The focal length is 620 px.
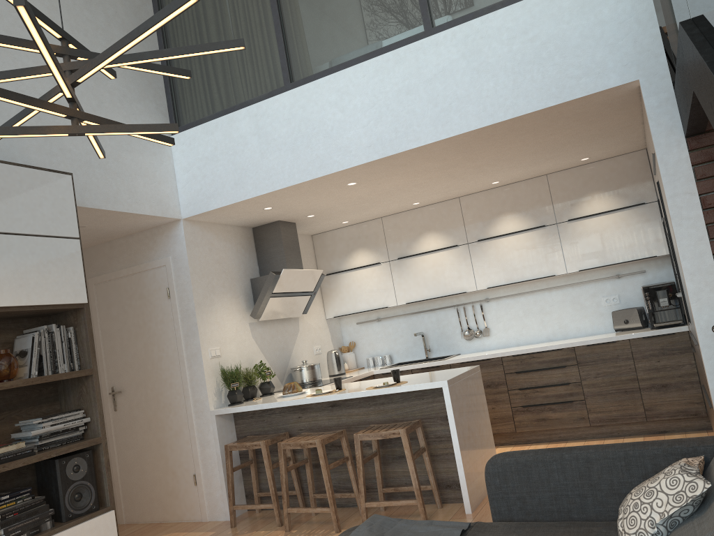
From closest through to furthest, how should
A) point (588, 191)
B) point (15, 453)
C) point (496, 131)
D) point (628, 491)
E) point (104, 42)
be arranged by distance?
point (628, 491) → point (15, 453) → point (496, 131) → point (104, 42) → point (588, 191)

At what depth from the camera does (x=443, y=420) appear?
425cm

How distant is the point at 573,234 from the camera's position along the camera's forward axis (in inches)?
223

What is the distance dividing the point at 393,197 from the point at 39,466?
11.4 feet

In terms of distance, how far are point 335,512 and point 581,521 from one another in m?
2.04

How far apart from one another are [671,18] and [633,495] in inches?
97.4

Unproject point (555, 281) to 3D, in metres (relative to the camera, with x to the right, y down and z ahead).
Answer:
(1.94, 0.13, 6.04)

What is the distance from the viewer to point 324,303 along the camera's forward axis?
6808 mm

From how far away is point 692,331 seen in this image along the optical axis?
13.9ft

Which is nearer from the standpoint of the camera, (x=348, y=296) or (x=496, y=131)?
(x=496, y=131)

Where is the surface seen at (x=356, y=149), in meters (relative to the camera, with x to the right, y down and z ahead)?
(0.00, -0.83, 4.34)

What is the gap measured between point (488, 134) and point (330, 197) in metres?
1.56

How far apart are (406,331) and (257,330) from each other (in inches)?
71.0

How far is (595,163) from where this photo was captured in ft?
18.4

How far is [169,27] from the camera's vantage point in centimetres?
518

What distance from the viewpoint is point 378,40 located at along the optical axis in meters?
4.33

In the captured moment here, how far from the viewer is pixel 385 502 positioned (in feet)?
13.1

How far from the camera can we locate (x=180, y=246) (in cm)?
503

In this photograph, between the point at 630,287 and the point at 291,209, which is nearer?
the point at 291,209

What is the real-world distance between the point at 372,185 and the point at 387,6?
1.35 metres

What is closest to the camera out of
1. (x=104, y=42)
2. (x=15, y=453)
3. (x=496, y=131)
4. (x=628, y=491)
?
(x=628, y=491)

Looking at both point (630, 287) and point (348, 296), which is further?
point (348, 296)

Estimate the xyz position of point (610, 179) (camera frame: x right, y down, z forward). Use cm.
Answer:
(227, -79, 554)
